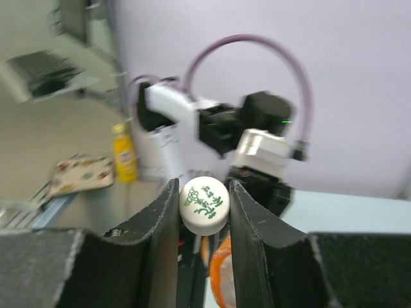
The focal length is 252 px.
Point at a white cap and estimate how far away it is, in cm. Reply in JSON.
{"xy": [204, 204], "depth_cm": 12.9}
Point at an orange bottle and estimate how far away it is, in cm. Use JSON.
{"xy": [221, 279], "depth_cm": 20.9}
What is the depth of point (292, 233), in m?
0.07
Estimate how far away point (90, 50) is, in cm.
77.7
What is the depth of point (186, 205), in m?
0.13
